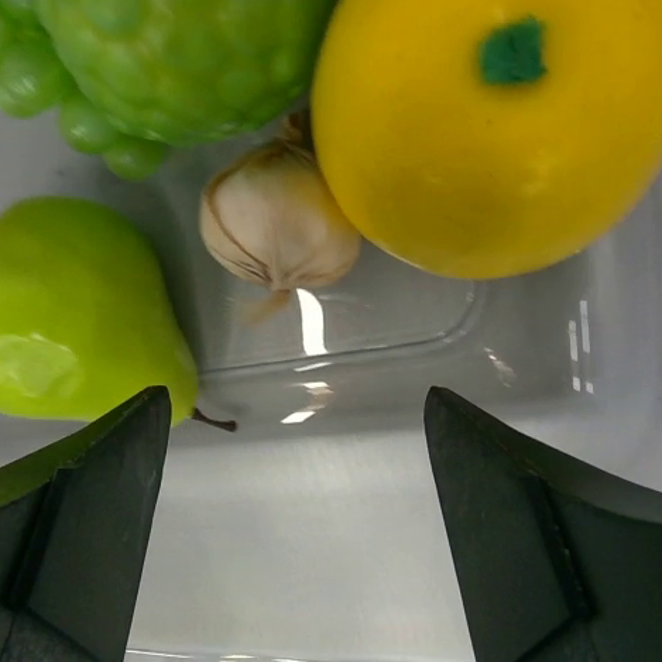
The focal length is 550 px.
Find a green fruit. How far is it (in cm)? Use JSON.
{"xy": [57, 323], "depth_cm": 15.6}
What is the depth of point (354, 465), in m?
0.219
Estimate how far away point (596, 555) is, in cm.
6.5
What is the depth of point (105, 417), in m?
0.121
